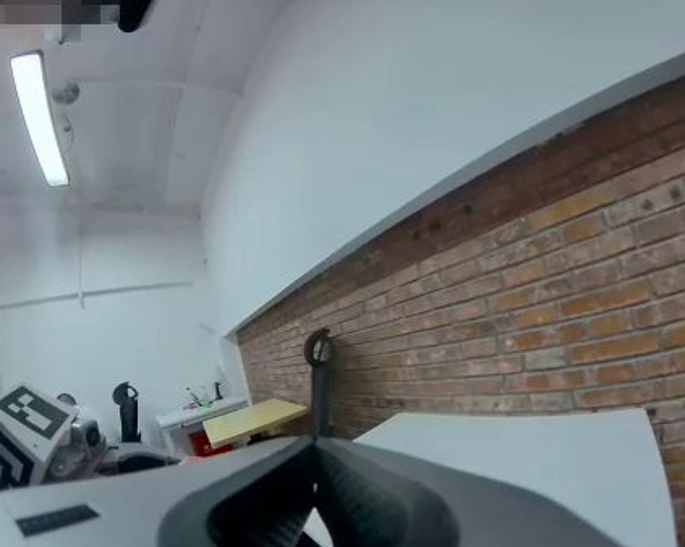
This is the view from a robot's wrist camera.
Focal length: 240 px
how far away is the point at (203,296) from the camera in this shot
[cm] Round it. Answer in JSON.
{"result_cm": 225}
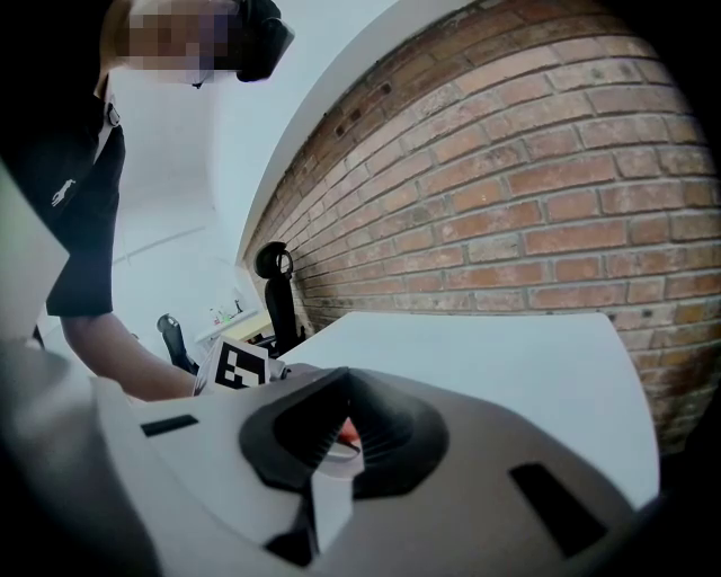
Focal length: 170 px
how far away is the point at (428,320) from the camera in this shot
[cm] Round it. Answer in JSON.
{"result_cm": 44}
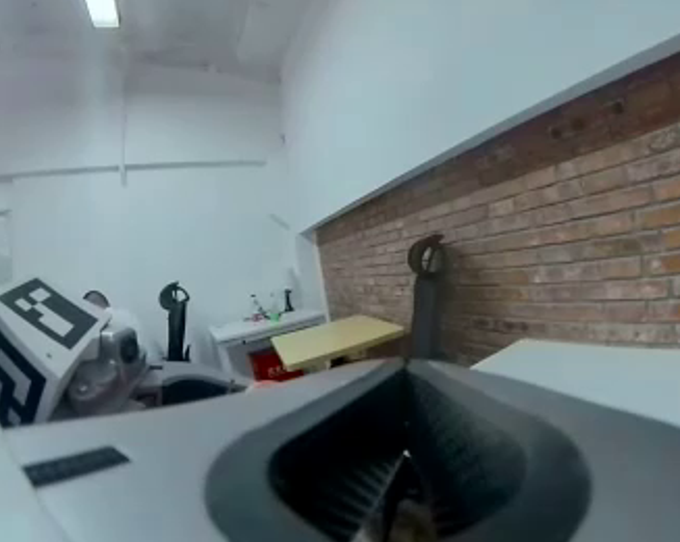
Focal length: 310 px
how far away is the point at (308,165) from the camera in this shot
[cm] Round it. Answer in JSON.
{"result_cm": 207}
